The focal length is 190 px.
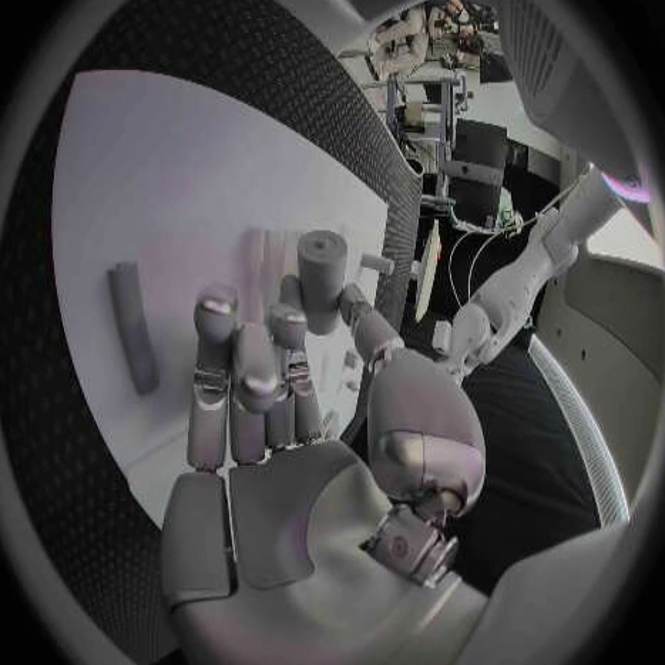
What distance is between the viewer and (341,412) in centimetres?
36.6

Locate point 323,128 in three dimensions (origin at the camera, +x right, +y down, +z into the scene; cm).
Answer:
(-0.7, -15.6, 14.4)

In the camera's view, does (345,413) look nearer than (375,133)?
No

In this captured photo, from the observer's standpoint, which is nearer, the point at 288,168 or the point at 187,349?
the point at 187,349

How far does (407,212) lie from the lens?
18.54 inches

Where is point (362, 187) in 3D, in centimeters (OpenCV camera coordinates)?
(4.1, -15.7, 23.0)

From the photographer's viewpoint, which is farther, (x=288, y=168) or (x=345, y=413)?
(x=345, y=413)

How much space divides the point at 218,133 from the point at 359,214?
19.4 centimetres

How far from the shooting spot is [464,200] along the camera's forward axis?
0.96 meters

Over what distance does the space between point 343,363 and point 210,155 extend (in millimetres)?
276

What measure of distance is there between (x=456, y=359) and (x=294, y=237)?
384 millimetres

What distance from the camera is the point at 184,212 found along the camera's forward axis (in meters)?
0.07

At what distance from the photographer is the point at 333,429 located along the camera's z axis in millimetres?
350

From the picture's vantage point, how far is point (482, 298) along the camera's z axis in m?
0.34

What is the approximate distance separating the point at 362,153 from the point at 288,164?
143mm

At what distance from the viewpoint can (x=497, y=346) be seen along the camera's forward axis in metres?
0.31

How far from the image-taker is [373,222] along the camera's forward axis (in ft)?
0.93

